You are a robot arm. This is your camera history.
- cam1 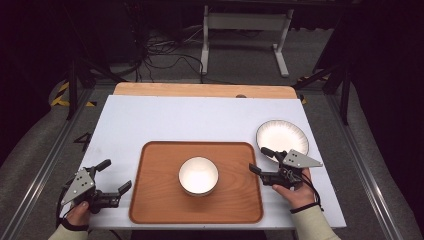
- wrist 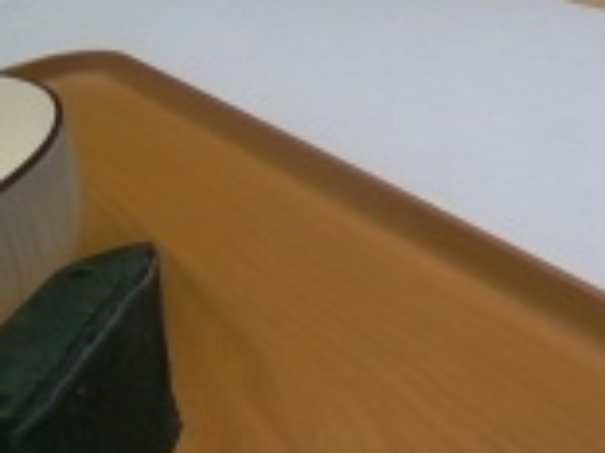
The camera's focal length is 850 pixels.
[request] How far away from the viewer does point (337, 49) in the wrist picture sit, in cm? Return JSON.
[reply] {"value_cm": 44.1}
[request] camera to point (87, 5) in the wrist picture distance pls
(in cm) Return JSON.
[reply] {"value_cm": 55.7}
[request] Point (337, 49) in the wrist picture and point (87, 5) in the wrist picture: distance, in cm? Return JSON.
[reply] {"value_cm": 19.9}
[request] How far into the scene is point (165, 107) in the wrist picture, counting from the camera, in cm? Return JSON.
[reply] {"value_cm": 38.5}
